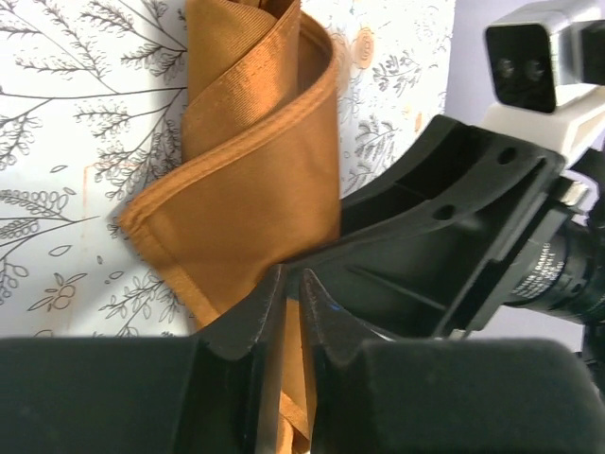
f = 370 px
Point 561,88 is 12 cm above the table.
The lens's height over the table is 13 cm.
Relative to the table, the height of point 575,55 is 12 cm.
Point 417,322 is 9 cm above the table.
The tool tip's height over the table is 5 cm.
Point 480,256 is 11 cm above the table.
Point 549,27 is 11 cm above the table.
